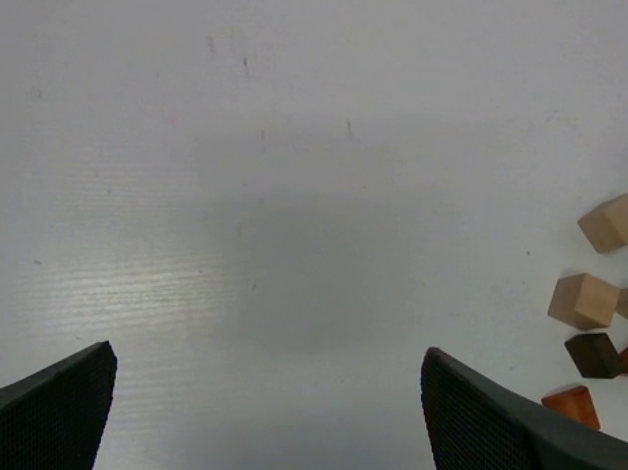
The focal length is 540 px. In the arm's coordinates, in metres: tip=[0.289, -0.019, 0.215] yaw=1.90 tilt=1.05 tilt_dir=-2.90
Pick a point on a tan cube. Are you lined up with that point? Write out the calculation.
Tan cube: at (585, 300)
Going straight down, the gripper lands at: (232, 368)
Error right in the picture ≈ 0.238 m
Error up in the picture ≈ 0.049 m
Picture right, in the arm's axes = (cos(yaw), sin(yaw)) = (cos(1.90), sin(1.90)) = (-0.323, 0.946)
Picture up, in the arm's axes = (-sin(yaw), cos(yaw)) = (-0.946, -0.323)
Move = error right × picture right + error up × picture up = 0.238 × (-0.323, 0.946) + 0.049 × (-0.946, -0.323) = (-0.123, 0.209) m
New position = tip + move = (0.289, -0.019) + (-0.123, 0.209) = (0.166, 0.190) m
Distance to move = √((-0.123)² + 0.209²) = 0.243 m
Lined up (within 0.02 m)? 0.243 ≥ 0.02, so no
